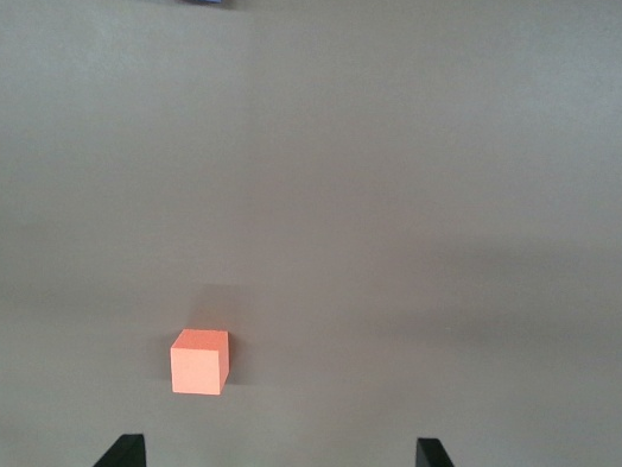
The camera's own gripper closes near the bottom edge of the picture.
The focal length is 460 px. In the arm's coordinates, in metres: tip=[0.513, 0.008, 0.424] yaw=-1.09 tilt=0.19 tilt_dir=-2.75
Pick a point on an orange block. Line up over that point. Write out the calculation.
Orange block: pixel (200, 365)
Going straight down, the gripper lands at: (308, 224)
Gap right in the image ≈ -0.136 m
Gap up in the image ≈ -0.166 m
Image right, in the arm's axes = (cos(yaw), sin(yaw)) = (cos(-1.09), sin(-1.09)) = (0.462, -0.887)
Image up, in the arm's axes = (-sin(yaw), cos(yaw)) = (0.887, 0.462)
Move = gap right × image right + gap up × image up = -0.136 × (0.462, -0.887) + (-0.166) × (0.887, 0.462) = (-0.210, 0.044) m
Target = tip + move = (0.513, 0.008) + (-0.210, 0.044) = (0.303, 0.052) m
Length of the move = √((-0.210)² + 0.044²) = 0.215 m
Lined up before moving (within 0.02 m)? 0.215 ≥ 0.02, so no
